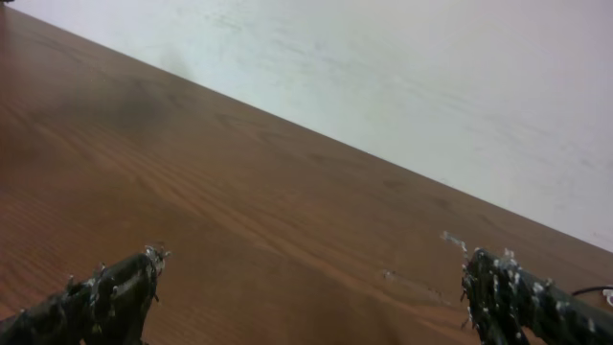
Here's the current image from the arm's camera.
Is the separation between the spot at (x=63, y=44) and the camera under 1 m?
yes

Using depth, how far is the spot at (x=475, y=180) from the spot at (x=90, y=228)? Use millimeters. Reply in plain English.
The spot at (x=475, y=180) and the spot at (x=90, y=228) sit about 598 mm from each other.

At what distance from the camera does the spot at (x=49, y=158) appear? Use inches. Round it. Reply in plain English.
In camera coordinates, the spot at (x=49, y=158) has a depth of 14 in.

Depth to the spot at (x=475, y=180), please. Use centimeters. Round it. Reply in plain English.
The distance between the lens and the spot at (x=475, y=180) is 58 cm.

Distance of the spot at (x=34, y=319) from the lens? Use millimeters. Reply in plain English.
The z-distance from the camera to the spot at (x=34, y=319) is 61 mm.

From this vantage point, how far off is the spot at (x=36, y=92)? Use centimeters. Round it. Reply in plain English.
The range from the camera to the spot at (x=36, y=92) is 48 cm.

